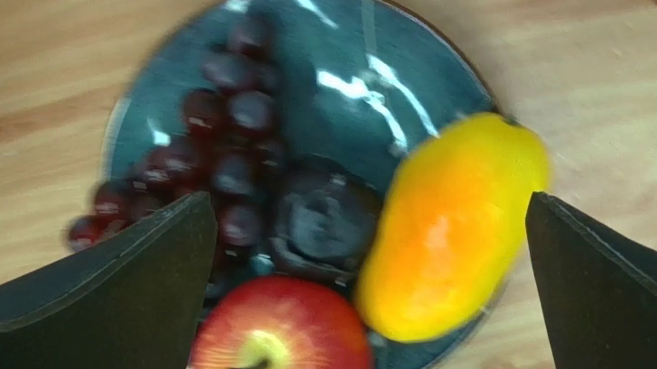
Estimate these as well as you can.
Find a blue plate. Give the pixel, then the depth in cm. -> (370, 77), 29 cm
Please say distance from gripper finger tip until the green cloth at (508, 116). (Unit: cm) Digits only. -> Not in the image.
